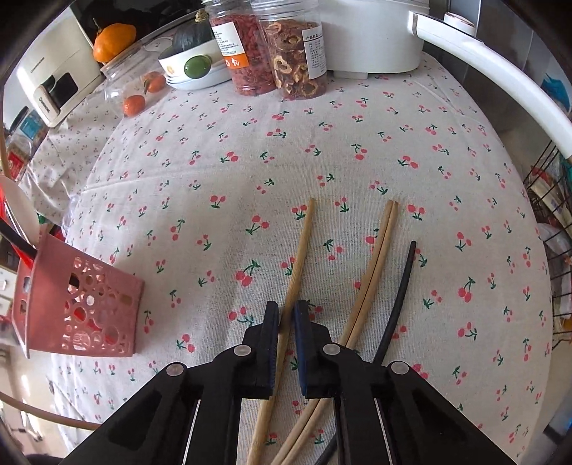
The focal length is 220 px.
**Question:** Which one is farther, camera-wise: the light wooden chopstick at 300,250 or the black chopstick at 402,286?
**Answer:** light wooden chopstick

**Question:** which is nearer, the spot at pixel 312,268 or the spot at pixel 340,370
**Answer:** spot at pixel 340,370

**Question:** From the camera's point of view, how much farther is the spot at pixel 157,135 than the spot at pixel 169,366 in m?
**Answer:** 0.149

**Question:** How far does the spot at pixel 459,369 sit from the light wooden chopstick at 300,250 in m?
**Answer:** 0.135

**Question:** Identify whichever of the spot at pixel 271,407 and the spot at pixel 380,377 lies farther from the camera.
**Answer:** spot at pixel 271,407

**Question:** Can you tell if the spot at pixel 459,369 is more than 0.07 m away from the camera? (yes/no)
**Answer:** yes

